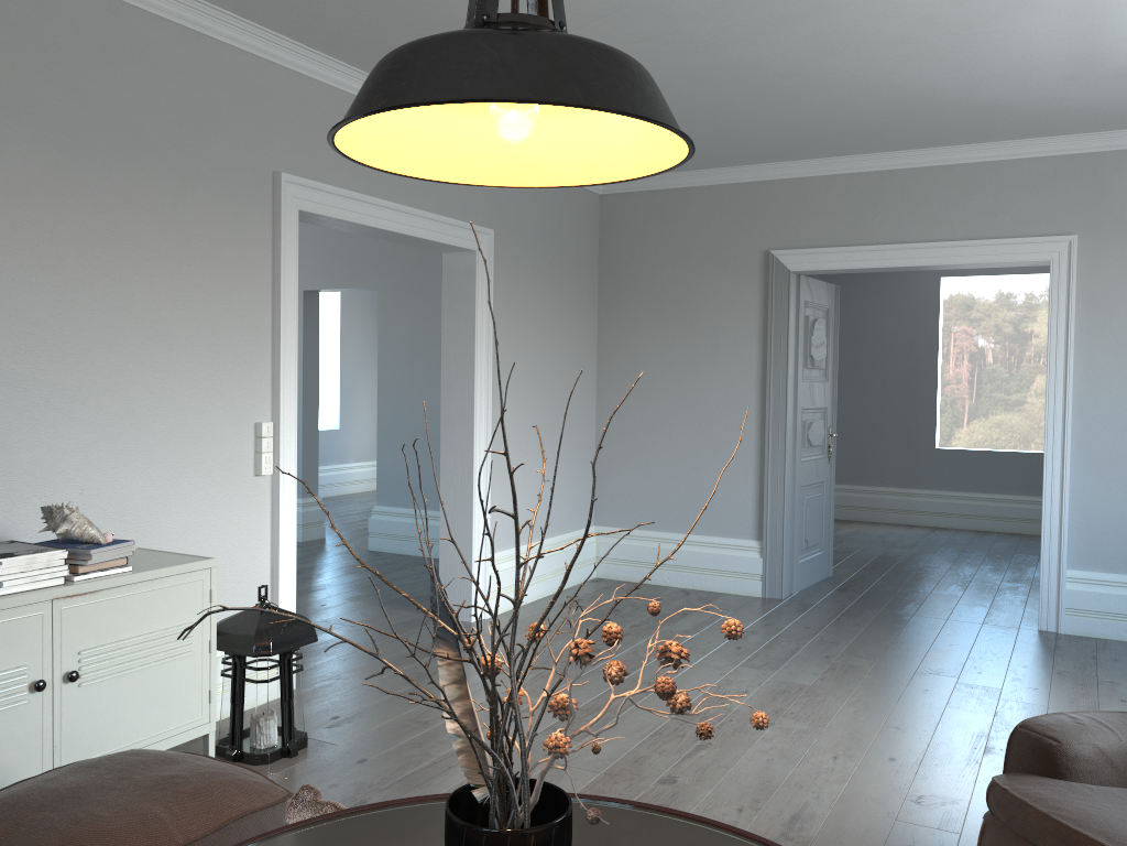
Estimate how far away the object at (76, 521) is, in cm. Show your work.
Endpoints: (45, 524), (112, 533)
Real size: about 20.6 cm
Apparent size = sqrt((112 - 45)^2 + (533 - 524)^2) = 68 px
Focal length: about 980 px
Depth = focal length * real size / apparent size = 980 * 20.6 / 68 = 296.9 cm
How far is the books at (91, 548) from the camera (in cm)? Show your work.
Endpoints: (34, 543), (134, 544)
Real size: about 30.2 cm
Apparent size = sqrt((134 - 34)^2 + (544 - 543)^2) = 100 px
Depth = focal length * real size / apparent size = 980 * 30.2 / 100 = 296.0 cm
